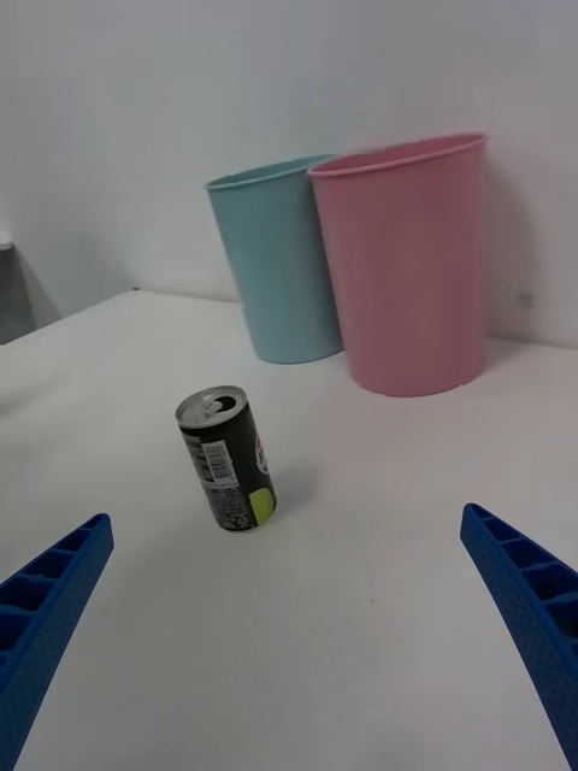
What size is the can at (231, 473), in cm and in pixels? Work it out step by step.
Physical span ≈ 11.3 cm
Edge pixels: (206, 389), (248, 529)
Apparent span = √((248 - 206)² + (529 - 389)²) = 146 px
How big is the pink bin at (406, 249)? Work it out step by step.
Physical span ≈ 26.2 cm
Edge pixels: (395, 145), (444, 389)
Apparent span = √((444 - 395)² + (389 - 145)²) = 249 px
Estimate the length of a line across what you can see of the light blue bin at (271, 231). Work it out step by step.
Physical span ≈ 26.5 cm
Edge pixels: (265, 166), (311, 359)
Apparent span = √((311 - 265)² + (359 - 166)²) = 198 px
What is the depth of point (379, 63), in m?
0.494
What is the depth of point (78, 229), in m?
1.164
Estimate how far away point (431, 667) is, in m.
0.252
